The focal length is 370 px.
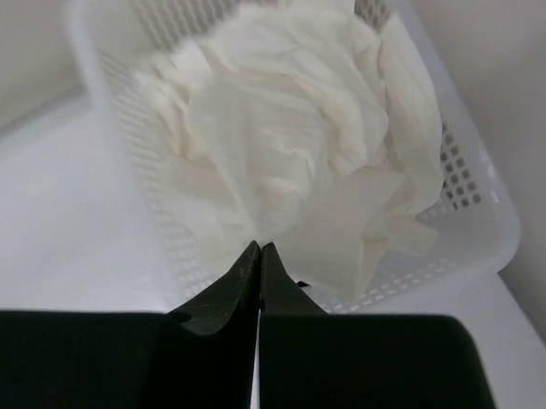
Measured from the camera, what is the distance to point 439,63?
28.1 cm

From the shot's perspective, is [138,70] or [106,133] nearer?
[106,133]

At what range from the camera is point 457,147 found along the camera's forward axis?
0.300 m

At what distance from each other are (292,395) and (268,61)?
28.2 centimetres

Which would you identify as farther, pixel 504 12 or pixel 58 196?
pixel 58 196

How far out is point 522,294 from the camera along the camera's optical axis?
0.355 metres

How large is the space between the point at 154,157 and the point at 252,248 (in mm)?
195

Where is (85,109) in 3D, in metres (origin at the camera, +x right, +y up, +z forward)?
(-0.196, 0.099, 0.383)

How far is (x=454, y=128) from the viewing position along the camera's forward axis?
0.294m

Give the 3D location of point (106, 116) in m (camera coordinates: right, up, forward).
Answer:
(-0.127, 0.068, 0.282)

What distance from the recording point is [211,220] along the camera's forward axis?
0.280m

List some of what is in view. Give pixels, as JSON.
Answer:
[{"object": "white mesh basket", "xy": [470, 200]}]

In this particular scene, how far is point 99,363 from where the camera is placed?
0.032 metres

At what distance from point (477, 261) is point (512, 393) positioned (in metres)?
0.180

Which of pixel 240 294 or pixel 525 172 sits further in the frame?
pixel 525 172

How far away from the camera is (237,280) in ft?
0.335

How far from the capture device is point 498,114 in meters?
0.280

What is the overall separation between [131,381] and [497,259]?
0.286m
